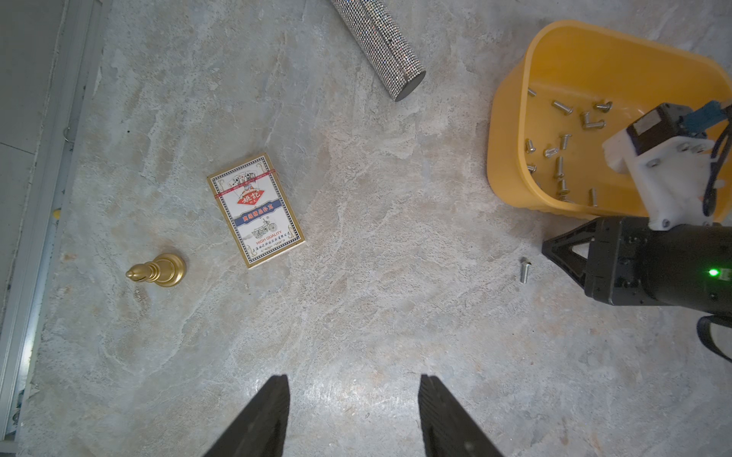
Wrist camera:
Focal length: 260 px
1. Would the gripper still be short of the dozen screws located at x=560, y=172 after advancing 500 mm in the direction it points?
No.
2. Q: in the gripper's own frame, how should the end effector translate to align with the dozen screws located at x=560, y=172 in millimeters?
It needs 228 mm to the right and 18 mm up.
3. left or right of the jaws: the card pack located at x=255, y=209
For the card pack located at x=255, y=209, it's left.
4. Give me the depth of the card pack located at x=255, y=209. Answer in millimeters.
Somewhere near 233 mm.
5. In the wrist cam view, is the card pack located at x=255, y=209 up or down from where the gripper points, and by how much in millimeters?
Should be 3 mm up.
